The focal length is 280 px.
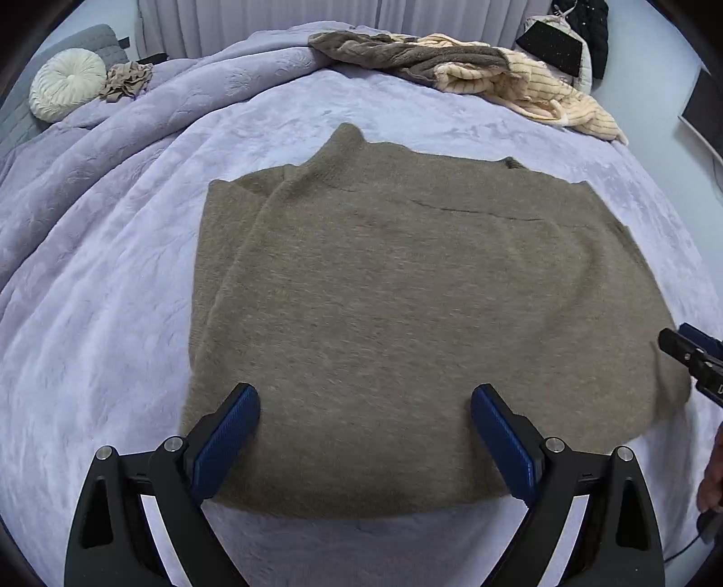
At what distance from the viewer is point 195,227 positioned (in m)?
0.18

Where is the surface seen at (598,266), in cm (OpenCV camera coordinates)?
(21.6, -3.9, 18.8)

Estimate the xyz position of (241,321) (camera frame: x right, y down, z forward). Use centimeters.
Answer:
(-6.2, 0.7, 13.3)

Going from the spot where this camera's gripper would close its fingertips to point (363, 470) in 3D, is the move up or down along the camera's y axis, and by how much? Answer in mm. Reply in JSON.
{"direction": "down", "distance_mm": 39}

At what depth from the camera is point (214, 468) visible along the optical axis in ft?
0.23

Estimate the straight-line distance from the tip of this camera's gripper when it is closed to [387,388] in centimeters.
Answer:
1.3

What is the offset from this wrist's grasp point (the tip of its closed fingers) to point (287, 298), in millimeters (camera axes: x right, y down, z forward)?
(-41, -40, 16)

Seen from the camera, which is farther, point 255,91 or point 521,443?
point 255,91

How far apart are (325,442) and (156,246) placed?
7.46 inches

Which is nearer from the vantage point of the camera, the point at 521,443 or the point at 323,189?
the point at 521,443

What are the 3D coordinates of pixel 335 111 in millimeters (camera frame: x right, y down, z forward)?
(-34, -236, 273)

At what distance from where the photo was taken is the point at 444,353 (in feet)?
0.45

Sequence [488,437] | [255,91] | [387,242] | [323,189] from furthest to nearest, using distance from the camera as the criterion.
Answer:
[255,91], [323,189], [387,242], [488,437]

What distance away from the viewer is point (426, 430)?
12.0cm

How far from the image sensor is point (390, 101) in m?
0.31

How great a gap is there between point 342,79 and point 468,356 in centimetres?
49.0

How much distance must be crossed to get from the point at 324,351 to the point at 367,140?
0.22 meters

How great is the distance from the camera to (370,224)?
0.19m

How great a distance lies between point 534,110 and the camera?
1.236ft

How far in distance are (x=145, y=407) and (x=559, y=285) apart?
287mm

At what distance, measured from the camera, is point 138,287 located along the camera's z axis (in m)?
0.15

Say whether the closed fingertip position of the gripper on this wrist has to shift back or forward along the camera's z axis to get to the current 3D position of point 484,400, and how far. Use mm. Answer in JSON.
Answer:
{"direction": "back", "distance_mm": 28}

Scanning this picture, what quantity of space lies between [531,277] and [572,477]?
15.3 cm

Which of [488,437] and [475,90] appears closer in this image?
[488,437]

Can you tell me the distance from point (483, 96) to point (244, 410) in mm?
594

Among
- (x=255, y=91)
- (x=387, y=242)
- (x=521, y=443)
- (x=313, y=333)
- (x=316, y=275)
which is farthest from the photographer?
(x=255, y=91)

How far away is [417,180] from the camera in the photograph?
8.65 inches
